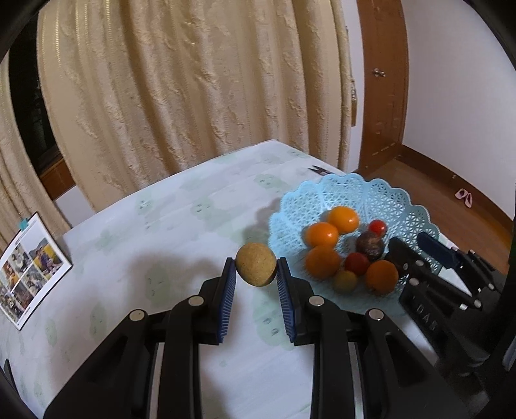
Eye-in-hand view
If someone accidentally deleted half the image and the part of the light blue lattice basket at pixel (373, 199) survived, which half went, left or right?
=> left
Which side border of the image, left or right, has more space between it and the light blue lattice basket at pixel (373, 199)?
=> left
